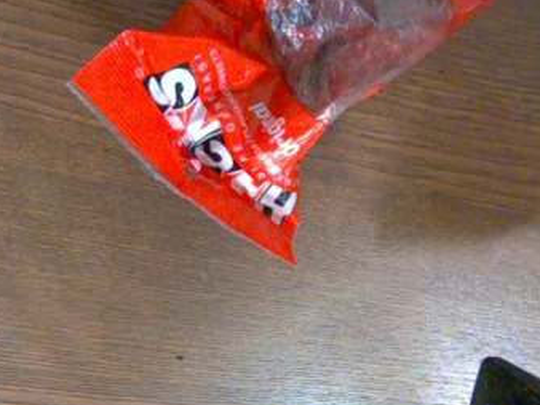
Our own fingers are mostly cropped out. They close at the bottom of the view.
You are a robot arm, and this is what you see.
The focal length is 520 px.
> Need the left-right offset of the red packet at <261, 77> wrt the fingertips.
16 mm to the right
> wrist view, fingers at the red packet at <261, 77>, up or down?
Up
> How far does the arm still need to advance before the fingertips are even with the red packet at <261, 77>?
137 mm
